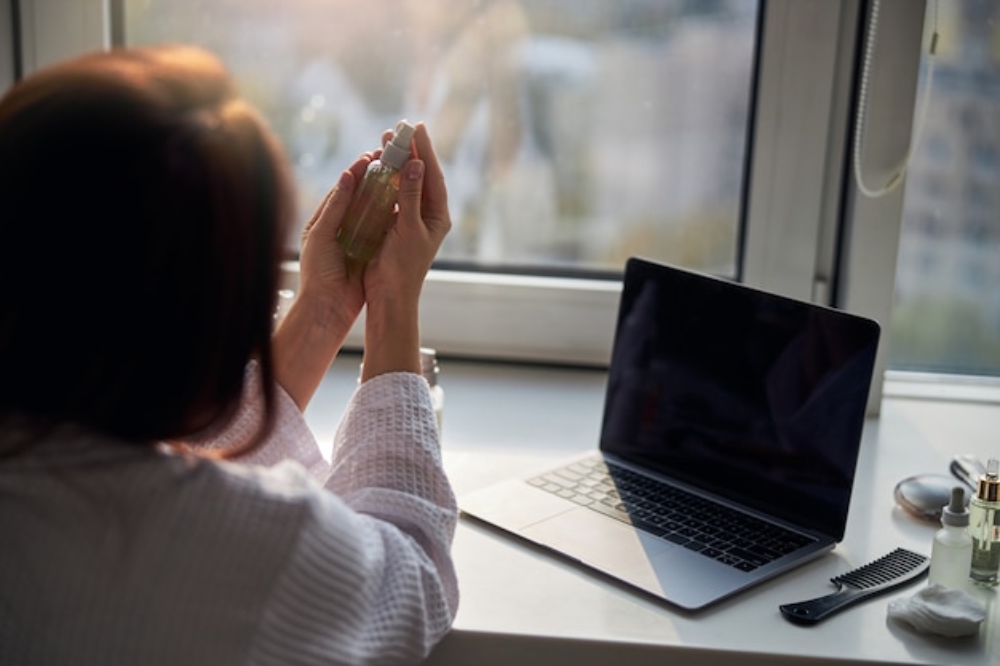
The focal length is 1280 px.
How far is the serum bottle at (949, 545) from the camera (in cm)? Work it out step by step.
Edges: (959, 486), (947, 588)
Real size ≈ 8.3 cm
Size in the image = sqrt((959 - 947)^2 + (588 - 486)^2) = 103 px
Depth = focal length * real size / size in the image = 1280 * 8.3 / 103 = 103.1 cm
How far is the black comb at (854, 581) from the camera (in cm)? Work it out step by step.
Edges: (786, 620), (925, 556)
Real size ≈ 12.4 cm
Size in the image = sqrt((925 - 786)^2 + (620 - 556)^2) = 153 px
Depth = focal length * real size / size in the image = 1280 * 12.4 / 153 = 103.7 cm
